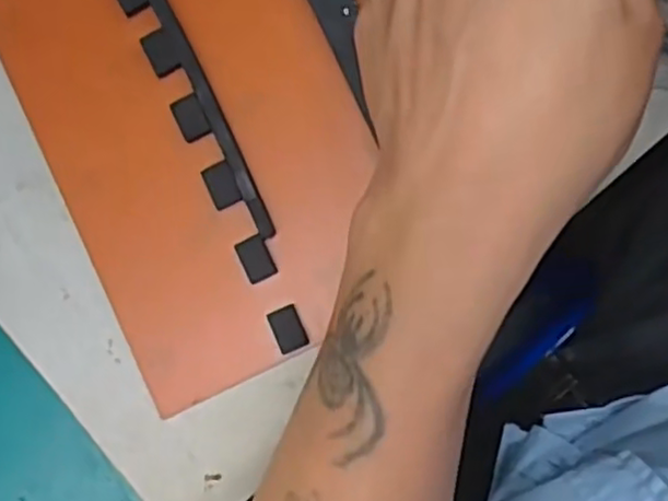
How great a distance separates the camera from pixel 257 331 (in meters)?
0.259

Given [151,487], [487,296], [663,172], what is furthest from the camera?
[663,172]

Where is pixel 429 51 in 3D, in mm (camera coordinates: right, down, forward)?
(26, -54, 202)

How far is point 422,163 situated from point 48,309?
0.503ft

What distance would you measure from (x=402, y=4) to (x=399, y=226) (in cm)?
6.6

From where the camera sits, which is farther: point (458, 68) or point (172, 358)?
point (172, 358)

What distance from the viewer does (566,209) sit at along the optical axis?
19.2 centimetres

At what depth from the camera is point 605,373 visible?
464 millimetres

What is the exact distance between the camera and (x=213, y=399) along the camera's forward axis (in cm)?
26.3

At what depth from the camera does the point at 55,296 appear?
0.892 ft

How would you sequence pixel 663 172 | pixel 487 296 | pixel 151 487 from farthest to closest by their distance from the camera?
1. pixel 663 172
2. pixel 151 487
3. pixel 487 296

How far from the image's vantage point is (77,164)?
271 millimetres

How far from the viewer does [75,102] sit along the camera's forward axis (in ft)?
0.901

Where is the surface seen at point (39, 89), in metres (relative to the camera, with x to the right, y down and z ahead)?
(-0.109, -0.060, 0.277)

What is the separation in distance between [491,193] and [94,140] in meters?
0.155

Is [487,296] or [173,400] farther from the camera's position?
[173,400]

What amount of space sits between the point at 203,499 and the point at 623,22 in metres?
0.203

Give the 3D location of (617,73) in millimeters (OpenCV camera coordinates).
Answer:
(74, -46, 194)

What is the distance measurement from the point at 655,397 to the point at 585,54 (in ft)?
0.950

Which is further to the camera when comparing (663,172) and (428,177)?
(663,172)

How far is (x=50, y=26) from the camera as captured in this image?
277mm

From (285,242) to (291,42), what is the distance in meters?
0.072

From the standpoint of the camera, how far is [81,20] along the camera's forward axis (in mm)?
275
